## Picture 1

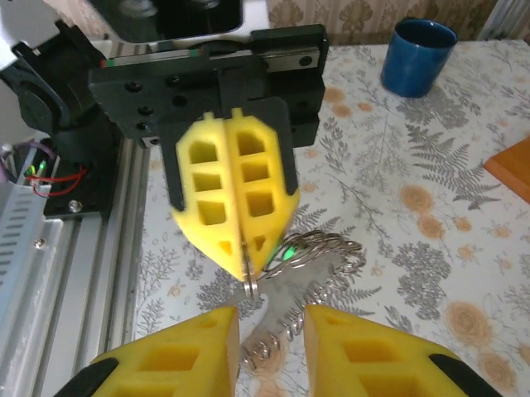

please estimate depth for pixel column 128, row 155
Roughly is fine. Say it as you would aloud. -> Forty-two centimetres.
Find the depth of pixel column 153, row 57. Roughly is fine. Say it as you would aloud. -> Fourteen centimetres.
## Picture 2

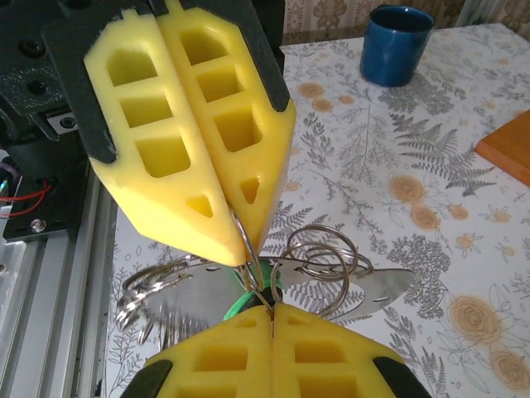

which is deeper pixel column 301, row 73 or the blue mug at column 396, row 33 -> Pixel column 301, row 73.
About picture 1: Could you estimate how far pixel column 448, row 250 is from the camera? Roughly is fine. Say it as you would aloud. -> Thirty-five centimetres.
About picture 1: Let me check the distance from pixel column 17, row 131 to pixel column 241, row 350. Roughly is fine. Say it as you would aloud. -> Forty-one centimetres.
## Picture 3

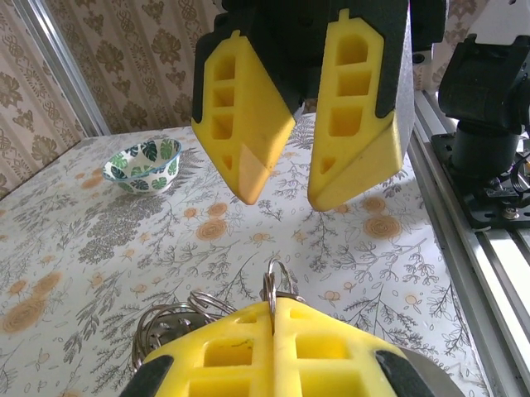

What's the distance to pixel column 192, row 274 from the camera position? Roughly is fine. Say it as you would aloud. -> Thirty-five centimetres.
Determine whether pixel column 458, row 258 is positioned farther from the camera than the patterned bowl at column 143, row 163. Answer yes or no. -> No.
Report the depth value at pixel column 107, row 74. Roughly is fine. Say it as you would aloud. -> Seventy-three centimetres.
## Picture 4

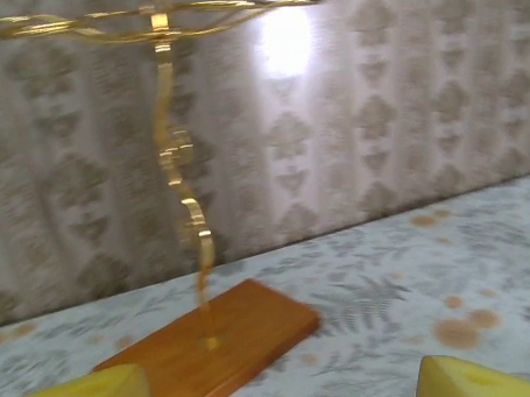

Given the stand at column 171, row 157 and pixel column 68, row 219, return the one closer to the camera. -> The stand at column 171, row 157.
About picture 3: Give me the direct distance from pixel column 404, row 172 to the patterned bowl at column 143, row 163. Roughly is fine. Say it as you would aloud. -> Forty centimetres.
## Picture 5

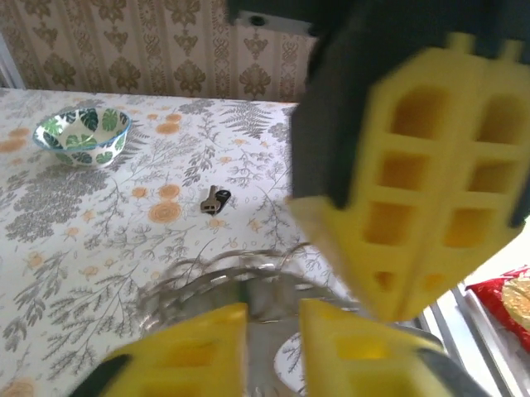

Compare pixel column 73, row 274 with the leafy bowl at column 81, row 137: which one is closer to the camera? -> Pixel column 73, row 274.
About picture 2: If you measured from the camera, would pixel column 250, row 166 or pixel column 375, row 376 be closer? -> Pixel column 375, row 376.
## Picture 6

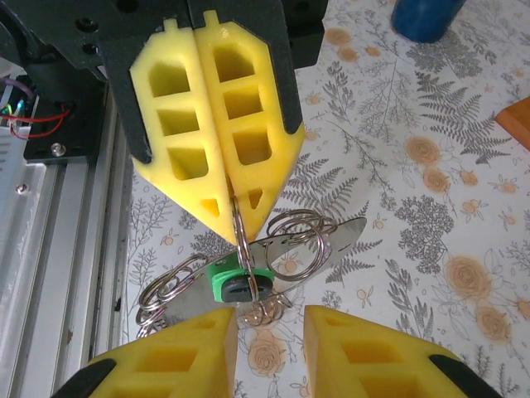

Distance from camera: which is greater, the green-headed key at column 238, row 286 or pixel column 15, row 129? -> Pixel column 15, row 129.
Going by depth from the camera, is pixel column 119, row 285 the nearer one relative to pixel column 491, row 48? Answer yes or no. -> Yes.
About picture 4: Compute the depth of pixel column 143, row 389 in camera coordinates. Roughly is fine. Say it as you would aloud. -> Nine centimetres.
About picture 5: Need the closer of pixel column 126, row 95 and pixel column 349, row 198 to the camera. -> Pixel column 349, row 198.
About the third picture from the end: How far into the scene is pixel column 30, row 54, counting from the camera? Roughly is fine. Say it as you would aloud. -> Fifty centimetres.
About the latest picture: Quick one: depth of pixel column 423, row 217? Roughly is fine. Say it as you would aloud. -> Thirty-three centimetres.
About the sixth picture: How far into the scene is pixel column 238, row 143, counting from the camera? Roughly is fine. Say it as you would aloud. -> Ten centimetres.
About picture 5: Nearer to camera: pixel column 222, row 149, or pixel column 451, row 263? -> Pixel column 451, row 263.
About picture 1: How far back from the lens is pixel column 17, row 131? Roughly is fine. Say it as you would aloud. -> Forty-three centimetres.
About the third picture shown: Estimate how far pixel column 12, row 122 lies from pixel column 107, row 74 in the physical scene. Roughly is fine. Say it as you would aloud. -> Twenty-two centimetres.
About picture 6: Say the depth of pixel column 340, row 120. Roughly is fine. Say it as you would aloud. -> Thirty-nine centimetres.
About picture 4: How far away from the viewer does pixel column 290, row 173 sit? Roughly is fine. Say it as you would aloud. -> Sixty-six centimetres.
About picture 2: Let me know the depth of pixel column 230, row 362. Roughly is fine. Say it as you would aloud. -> Seven centimetres.
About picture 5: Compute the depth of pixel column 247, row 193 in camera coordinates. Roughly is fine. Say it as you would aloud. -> Forty-four centimetres.
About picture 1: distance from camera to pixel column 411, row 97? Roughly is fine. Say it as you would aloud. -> Fifty-one centimetres.
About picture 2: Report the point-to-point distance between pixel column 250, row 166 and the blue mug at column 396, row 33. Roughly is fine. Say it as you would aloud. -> Forty-four centimetres.
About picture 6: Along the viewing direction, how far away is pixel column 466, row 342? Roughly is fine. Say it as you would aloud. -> Twenty-seven centimetres.
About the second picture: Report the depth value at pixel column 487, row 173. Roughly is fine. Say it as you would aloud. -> Thirty-eight centimetres.
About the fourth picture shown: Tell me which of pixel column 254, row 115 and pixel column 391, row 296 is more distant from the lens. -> Pixel column 254, row 115.
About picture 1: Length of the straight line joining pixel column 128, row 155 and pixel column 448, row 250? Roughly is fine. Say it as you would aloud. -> Forty centimetres.
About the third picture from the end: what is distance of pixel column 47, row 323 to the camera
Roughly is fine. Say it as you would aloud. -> Fifty-six centimetres.
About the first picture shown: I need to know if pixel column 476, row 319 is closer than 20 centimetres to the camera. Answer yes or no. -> No.
